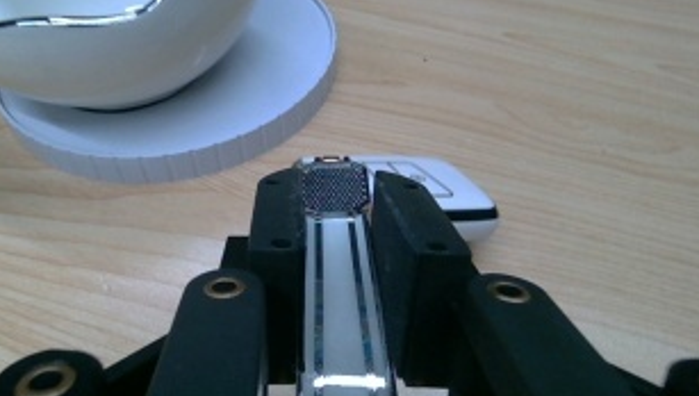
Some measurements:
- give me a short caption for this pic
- black gripper holding a shiny slim object
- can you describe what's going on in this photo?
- a black gripper is holding a slim, shiny silver and white object with a textured end over a light wood-grain surface. behind it there's a white device that looks like a key fob, and at the upper left a glossy white rounded vessel sits on a round white base with a ridged edge.
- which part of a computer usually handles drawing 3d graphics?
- the gpu, or graphics card
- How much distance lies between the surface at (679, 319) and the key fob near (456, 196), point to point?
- ~82 millimeters
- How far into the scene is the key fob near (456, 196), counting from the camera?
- ~178 millimeters
